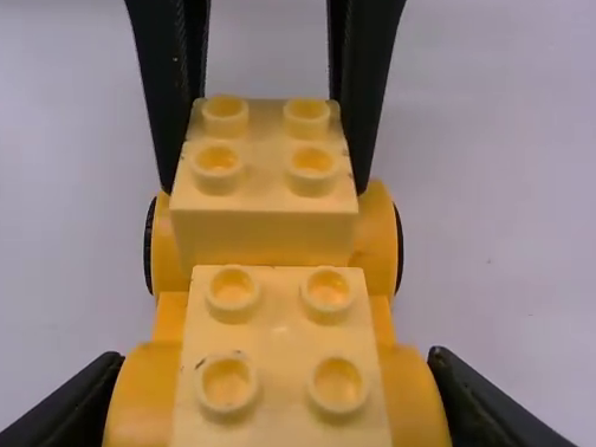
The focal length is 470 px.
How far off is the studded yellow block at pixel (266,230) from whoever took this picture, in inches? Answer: 3.4 in
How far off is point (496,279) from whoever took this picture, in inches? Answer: 5.4 in
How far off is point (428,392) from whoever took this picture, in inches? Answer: 3.0 in
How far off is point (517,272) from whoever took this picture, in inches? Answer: 5.5 in
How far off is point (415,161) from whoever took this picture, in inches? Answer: 6.7 in
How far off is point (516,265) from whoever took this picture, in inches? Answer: 5.6 in
